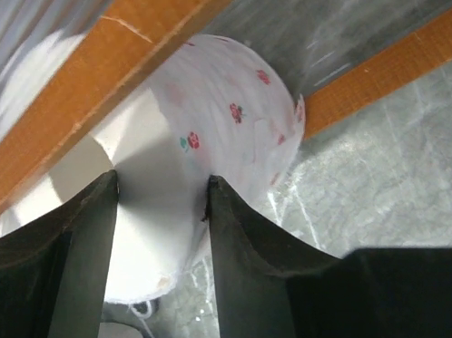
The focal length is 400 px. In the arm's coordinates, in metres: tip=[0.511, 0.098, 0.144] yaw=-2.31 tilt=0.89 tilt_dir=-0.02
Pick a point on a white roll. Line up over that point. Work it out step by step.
White roll: at (208, 120)
Going straight down, the gripper lands at: (161, 181)
Error right in the image: about 0.008 m
Error up in the image: about 0.022 m
Image right, in the arm's axes = (cos(yaw), sin(yaw)) = (cos(-2.31), sin(-2.31)) = (-0.674, -0.739)
Image up, in the arm's axes = (-sin(yaw), cos(yaw)) = (0.739, -0.674)
Move = error right * image right + error up * image up = 0.008 * (-0.674, -0.739) + 0.022 * (0.739, -0.674) = (0.011, -0.021) m
Goal = tip + move = (0.511, 0.098) + (0.011, -0.021) = (0.522, 0.077) m
Length of the move = sqrt(0.011^2 + (-0.021)^2) = 0.024 m
Already lined up (within 0.02 m)? 0.024 >= 0.02, so no
